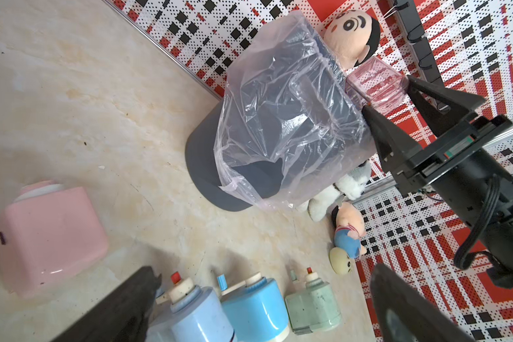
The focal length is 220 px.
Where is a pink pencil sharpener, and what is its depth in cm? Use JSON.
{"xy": [48, 237], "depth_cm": 17.1}
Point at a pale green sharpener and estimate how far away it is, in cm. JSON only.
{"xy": [312, 305], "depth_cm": 39.9}
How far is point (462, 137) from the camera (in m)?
0.212
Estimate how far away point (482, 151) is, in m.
0.215
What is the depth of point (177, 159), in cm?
40.3
